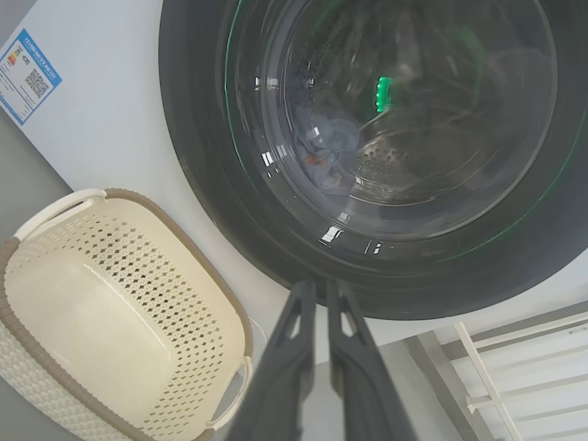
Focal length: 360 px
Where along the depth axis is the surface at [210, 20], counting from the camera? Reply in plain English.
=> The surface at [210, 20] sits about 15.9 in away.
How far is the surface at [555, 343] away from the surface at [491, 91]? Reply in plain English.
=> Straight line: 49.8 in.
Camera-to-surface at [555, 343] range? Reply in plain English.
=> Approximately 47.1 in.
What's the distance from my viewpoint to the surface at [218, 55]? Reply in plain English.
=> 16.5 in.
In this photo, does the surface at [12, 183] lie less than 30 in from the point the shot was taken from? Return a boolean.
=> true
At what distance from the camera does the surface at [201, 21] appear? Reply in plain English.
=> About 16.0 in.
